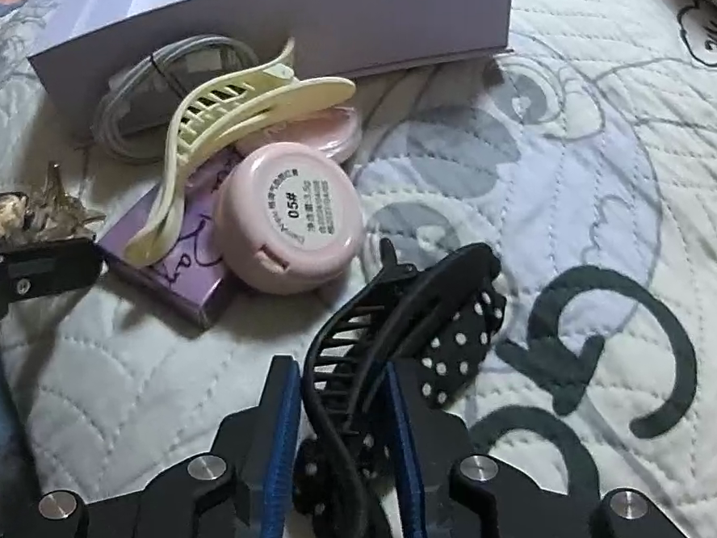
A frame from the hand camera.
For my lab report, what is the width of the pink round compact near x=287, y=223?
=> About 5 cm.
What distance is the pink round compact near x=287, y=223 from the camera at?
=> About 15 cm.
